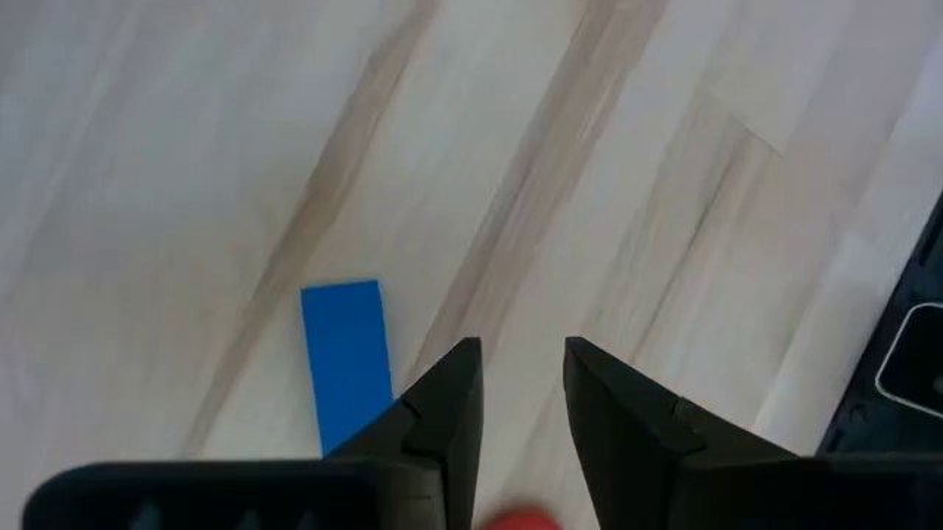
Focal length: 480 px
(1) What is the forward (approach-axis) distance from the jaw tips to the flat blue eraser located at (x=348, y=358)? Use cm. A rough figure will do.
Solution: 2 centimetres
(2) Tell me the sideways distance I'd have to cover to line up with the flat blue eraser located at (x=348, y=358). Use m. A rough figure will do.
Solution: Left: 0.05 metres
